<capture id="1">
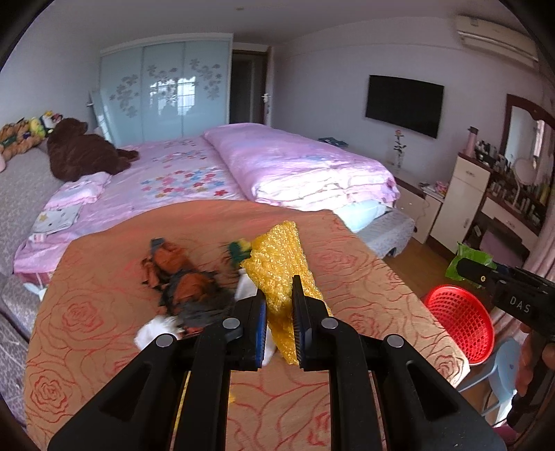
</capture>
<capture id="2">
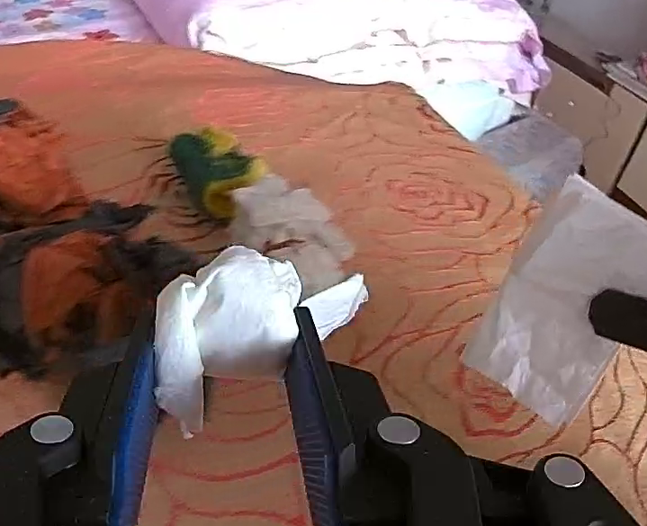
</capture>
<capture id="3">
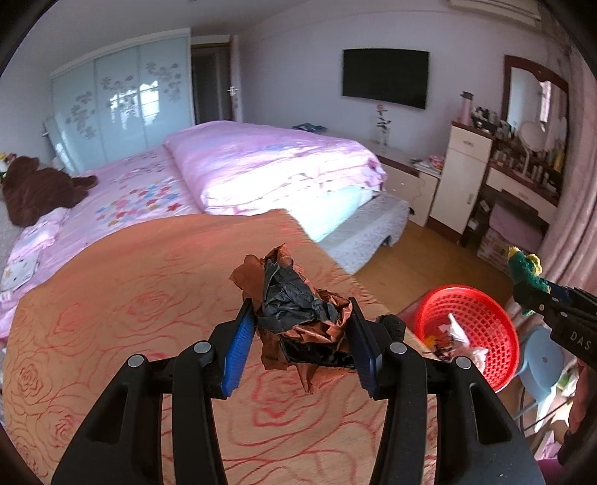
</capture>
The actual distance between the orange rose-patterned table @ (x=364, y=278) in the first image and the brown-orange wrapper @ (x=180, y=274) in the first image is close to 26 cm.
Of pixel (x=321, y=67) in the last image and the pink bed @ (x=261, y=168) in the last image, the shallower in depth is the pink bed @ (x=261, y=168) in the last image.
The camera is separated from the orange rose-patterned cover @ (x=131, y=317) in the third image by 22 cm.
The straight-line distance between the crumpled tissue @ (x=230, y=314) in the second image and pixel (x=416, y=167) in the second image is 30 cm.
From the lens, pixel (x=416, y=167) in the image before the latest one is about 39 cm away.
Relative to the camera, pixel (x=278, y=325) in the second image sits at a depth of 11 cm.
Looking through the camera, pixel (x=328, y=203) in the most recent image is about 88 cm away.
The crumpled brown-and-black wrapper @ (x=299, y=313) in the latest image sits 9 cm from the camera.
